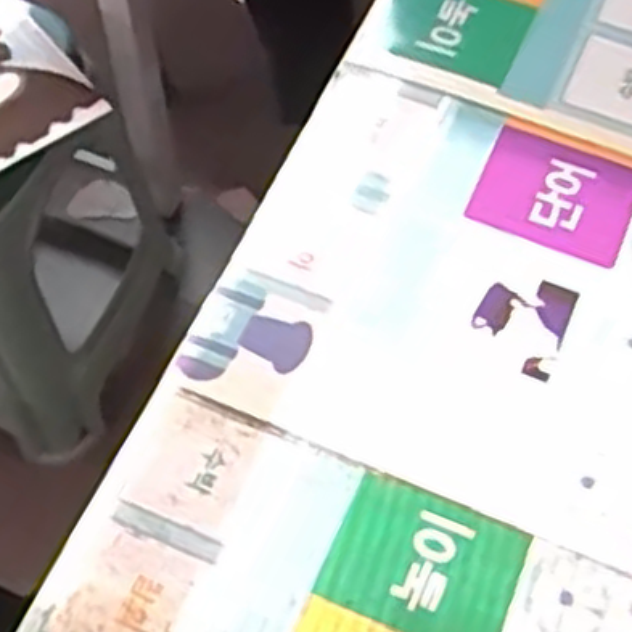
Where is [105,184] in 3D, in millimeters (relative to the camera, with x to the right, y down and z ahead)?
(-286, -179, 1476)

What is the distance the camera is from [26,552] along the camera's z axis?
134.4cm

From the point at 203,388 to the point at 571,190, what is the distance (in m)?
0.237

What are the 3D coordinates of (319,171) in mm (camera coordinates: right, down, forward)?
(2, -82, 621)

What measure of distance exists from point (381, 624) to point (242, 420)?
0.120 metres

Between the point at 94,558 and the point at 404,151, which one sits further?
the point at 404,151

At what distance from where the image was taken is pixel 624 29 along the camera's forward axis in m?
0.675

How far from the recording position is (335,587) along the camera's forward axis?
498mm

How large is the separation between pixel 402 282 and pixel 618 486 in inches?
5.91

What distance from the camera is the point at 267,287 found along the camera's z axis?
57.9 centimetres

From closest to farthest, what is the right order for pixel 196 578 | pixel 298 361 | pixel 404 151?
pixel 196 578
pixel 298 361
pixel 404 151

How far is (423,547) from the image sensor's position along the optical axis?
510mm

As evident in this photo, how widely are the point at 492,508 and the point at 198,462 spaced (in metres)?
0.143

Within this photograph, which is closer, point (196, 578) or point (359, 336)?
point (196, 578)

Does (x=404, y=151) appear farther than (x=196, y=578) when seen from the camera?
Yes

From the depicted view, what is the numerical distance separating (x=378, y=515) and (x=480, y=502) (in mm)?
49

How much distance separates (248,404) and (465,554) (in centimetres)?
12.8

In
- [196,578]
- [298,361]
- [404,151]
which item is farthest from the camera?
[404,151]

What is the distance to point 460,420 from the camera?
54.1cm

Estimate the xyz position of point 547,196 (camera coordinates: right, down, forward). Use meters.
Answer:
(0.129, -0.066, 0.609)

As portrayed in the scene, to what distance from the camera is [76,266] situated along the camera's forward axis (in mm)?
1538

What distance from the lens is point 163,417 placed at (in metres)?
0.540

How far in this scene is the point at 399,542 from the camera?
0.510 meters
